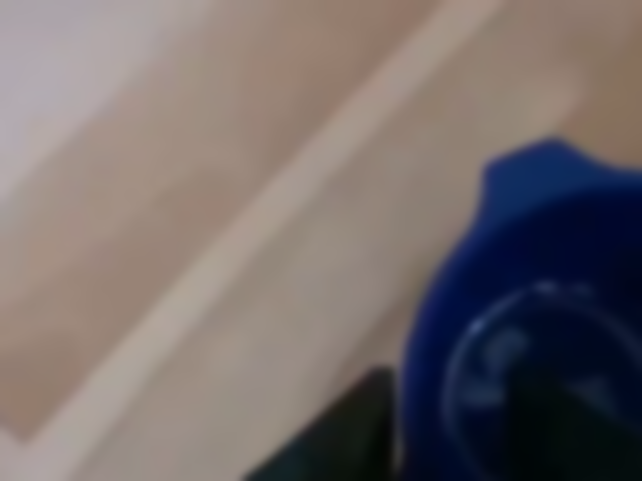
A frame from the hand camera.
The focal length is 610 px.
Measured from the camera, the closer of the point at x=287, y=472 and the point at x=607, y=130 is the point at x=287, y=472.
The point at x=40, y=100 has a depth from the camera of 16.3 cm.
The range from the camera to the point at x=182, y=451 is 13.0 cm.
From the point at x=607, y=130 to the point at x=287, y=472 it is 12.4 cm.
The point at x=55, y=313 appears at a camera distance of 14.4 cm.
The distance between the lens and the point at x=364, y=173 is 14.9 cm.
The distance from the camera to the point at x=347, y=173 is 15.0 cm.
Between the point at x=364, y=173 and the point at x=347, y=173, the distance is 0.4 cm.
